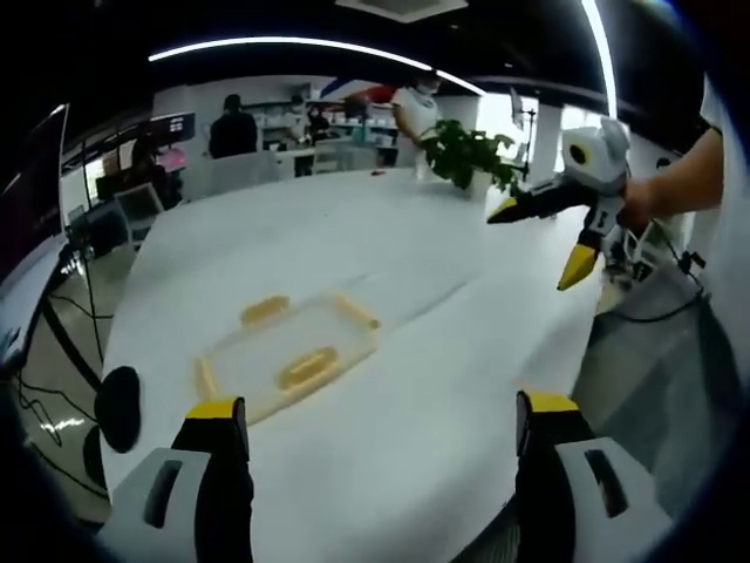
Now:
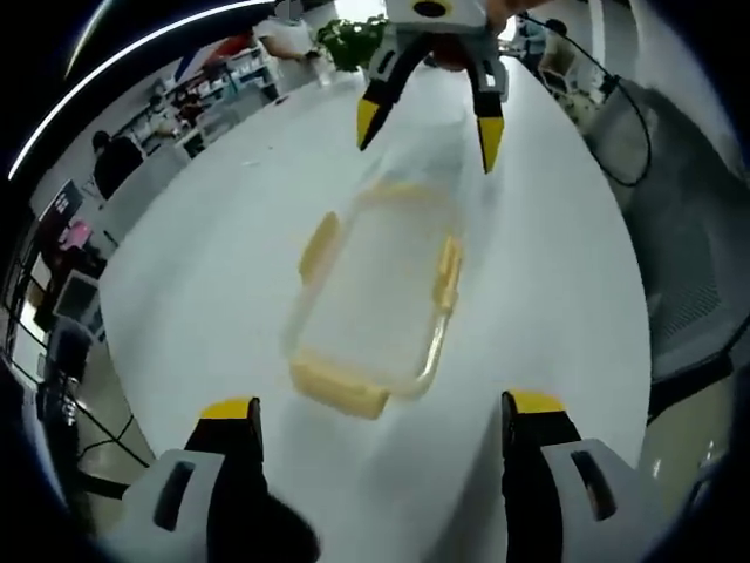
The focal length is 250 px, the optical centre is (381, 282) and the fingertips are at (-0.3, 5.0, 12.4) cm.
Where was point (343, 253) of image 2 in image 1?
[279, 326]
